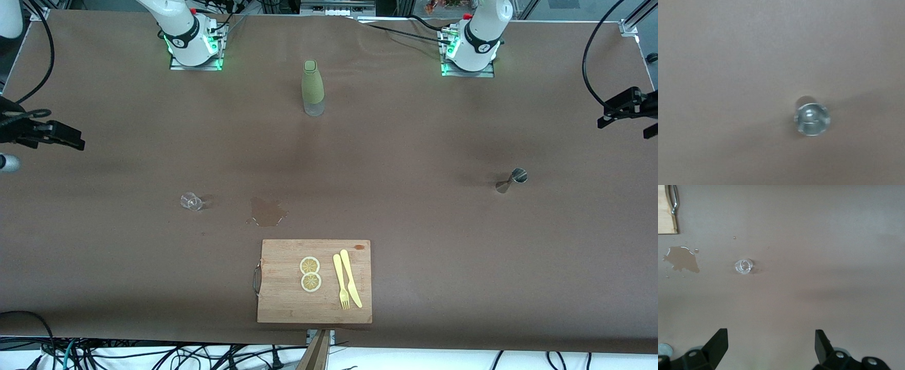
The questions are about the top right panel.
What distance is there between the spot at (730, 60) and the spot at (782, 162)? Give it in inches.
8.1in
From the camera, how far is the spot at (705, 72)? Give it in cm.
57.1cm
